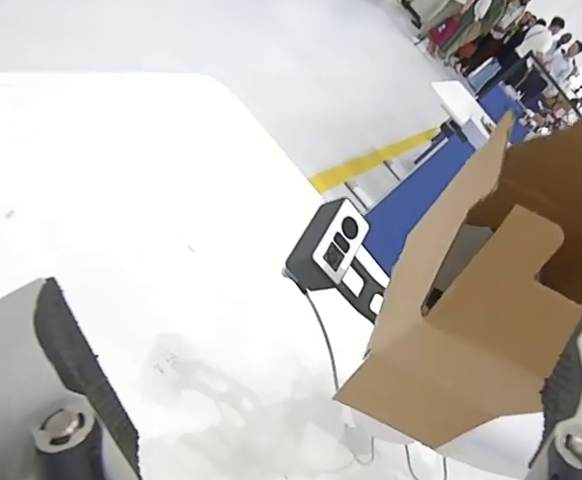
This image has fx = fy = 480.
From the camera's point of view, is the spot at column 329, row 9 more than 210 centimetres away? (yes/no)
=> yes
How much is the distance from the spot at column 180, row 214 to the spot at column 3, row 429? Roughly is fine. Use a full sentence.
=> The spot at column 180, row 214 and the spot at column 3, row 429 are 44 centimetres apart.
Could you estimate how far the spot at column 3, row 429 is from the camera? Roughly is fine. Use a full sentence.
=> The estimated depth of the spot at column 3, row 429 from the camera is 8 centimetres.
If you measured straight from the spot at column 133, row 327 to the spot at column 280, row 12 with a ruler, what would you get? Roughly is fine. Use a full sentence.
=> Taking depth into account, the spot at column 133, row 327 and the spot at column 280, row 12 are 359 centimetres apart.
